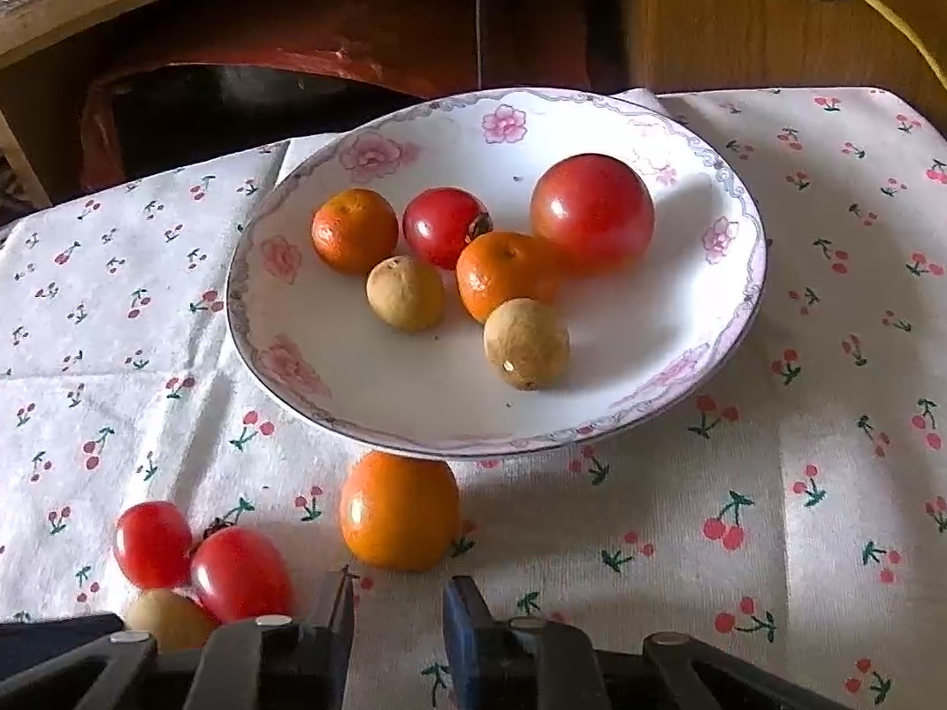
Using column numbers that increase to the right, is the column of the orange at <400, 512> the smaller number compared with the tomato at <591, 205>?
Answer: Yes
Two claims: the tomato at <591, 205> is to the left of the orange at <400, 512>, or the tomato at <591, 205> is to the right of the orange at <400, 512>, from the camera's view. Which direction appears in the true claim: left or right?
Answer: Right
If you slide a sheet of paper up over the printed photo from its bottom edge, which of the tomato at <591, 205> or the orange at <400, 512> gets hidden first?
Answer: The orange
